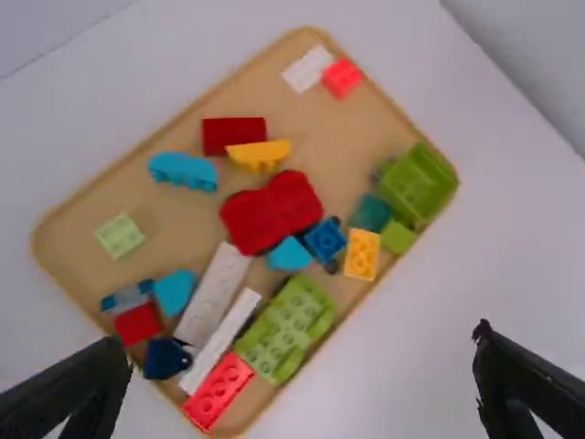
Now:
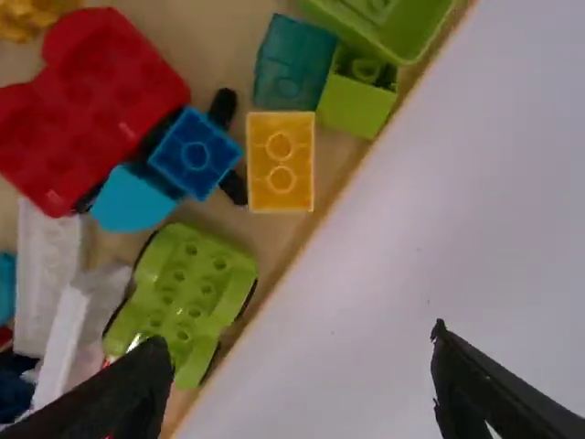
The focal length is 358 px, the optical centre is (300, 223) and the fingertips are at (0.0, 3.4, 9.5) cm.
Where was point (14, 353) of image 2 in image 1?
[173, 336]
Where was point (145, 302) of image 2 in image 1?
[272, 316]
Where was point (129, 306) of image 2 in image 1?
[261, 317]
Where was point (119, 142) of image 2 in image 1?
[291, 226]
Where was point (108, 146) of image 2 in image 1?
[285, 226]
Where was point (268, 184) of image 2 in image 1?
[353, 263]
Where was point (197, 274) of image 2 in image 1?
[307, 304]
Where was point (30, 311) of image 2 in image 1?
[197, 310]
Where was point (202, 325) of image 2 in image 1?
[299, 338]
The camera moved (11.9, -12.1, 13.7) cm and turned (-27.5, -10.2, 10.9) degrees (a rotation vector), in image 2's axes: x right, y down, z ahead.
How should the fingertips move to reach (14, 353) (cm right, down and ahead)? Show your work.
Match in image 1: (173, 336)
Lens distortion: small
With the camera's turn undone = (173, 336) rotated by (27.5, 10.2, -10.9) degrees = (251, 174)
Disparity in x = 251 - 14 = 237 px
Pixels from centre = 251 - 300 = -49 px
Depth = (focal length * move right - pixels from centre * move ahead) / disparity = (358 * 11.9 - (-49) * 13.7) / 237 = (4260.2 - (-671.3)) / 237 = 4931.5 / 237 = 20.8 cm
Right of the camera ~ -16.8 cm
Down from the camera ~ 7.7 cm
From the fingertips = (right, down, depth) - fingertips = (-16.8, 7.7, 20.8) - (0.0, 3.4, 9.5) = (-16.8, 4.3, 11.3) cm
Between the fingers? no
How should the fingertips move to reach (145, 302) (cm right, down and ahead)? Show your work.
Match in image 1: (272, 316)
Lens distortion: small
With the camera's turn undone = (272, 316) rotated by (27.5, 10.2, -10.9) degrees = (338, 139)
Disparity in x = 338 - 145 = 193 px
Pixels from centre = 338 - 300 = 38 px
Depth = (focal length * move right - pixels from centre * move ahead) / disparity = (358 * 11.9 - 38 * 13.7) / 193 = (4260.2 - 520.6) / 193 = 3739.6 / 193 = 19.4 cm
Right of the camera = (x - centre x) * depth / focal length = (145 - 300) * 19.4 / 358 = -8.4 cm
Down from the camera = (y - centre y) * depth / focal length = (302 - 223) * 19.4 / 358 = 4.3 cm
From the fingertips = (right, down, depth) - fingertips = (-8.4, 4.3, 19.4) - (0.0, 3.4, 9.5) = (-8.4, 0.9, 9.9) cm
Between the fingers? no
